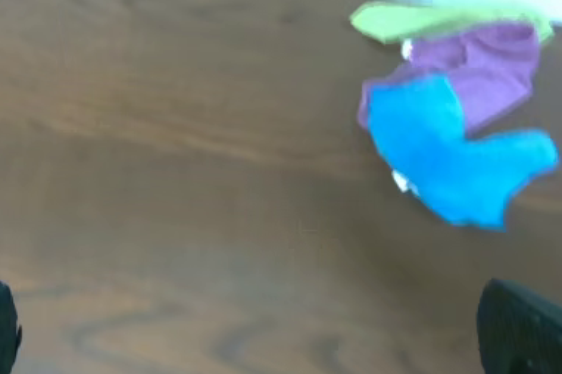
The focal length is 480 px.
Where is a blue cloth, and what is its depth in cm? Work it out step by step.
Position in the image: (468, 174)
Edge pixels: (370, 106), (520, 190)
Size in the image = √((520 - 370)² + (190 - 106)²) = 172 px
True size ≈ 19.1 cm
Depth = focal length × true size / size in the image = 480 × 19.1 / 172 = 53.3 cm
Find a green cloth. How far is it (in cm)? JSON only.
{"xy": [389, 21], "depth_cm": 70.4}
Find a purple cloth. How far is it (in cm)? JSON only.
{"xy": [484, 56], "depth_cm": 62.1}
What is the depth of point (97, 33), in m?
0.67
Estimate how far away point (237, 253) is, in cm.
50.4
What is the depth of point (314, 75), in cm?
65.3
